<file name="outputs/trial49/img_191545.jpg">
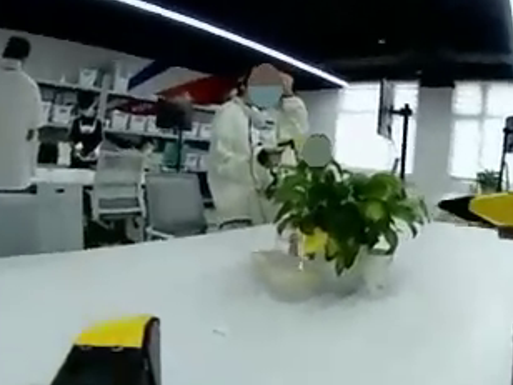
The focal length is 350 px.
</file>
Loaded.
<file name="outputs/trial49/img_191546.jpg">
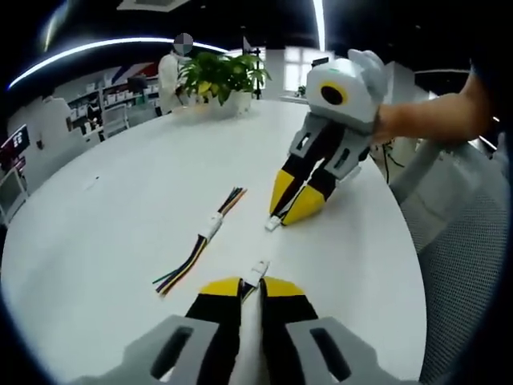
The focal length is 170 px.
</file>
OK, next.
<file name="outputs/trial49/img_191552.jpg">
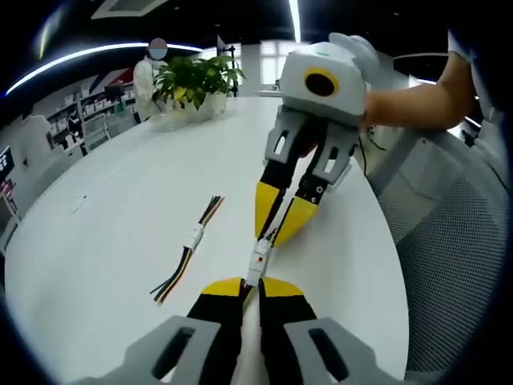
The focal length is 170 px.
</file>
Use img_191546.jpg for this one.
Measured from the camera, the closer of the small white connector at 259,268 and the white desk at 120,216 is the small white connector.
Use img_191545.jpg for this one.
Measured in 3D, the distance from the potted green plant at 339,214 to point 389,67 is 5.10 metres.
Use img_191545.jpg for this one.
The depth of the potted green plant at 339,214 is 0.75 metres.
